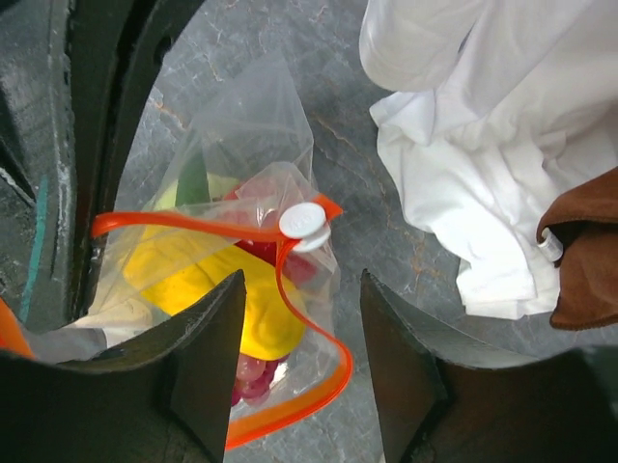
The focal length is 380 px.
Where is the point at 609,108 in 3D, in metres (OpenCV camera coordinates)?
(0.270, -0.111, 0.333)

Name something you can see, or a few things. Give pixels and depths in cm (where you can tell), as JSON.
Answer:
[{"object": "yellow food", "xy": [193, 280], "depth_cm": 18.2}, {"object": "small white slider", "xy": [304, 222]}]

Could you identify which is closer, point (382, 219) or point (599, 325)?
point (599, 325)

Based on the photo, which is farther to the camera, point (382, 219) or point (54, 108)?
point (382, 219)

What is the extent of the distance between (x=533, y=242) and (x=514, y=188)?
53mm

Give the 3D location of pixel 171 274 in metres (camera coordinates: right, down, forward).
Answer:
(-0.066, 0.021, 0.184)

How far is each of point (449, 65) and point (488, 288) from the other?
0.687 feet

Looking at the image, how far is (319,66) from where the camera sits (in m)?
0.380

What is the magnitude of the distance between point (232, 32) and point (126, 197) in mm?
199

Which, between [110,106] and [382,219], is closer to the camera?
[110,106]

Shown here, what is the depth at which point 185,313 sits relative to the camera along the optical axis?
10.2 cm

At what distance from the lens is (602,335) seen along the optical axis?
352 millimetres

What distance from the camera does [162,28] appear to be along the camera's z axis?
0.313ft

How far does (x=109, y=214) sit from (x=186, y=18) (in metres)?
0.058

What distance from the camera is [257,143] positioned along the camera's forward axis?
373 mm

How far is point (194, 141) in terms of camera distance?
14.56 inches

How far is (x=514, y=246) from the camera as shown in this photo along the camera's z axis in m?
0.328

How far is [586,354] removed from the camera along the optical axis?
34mm
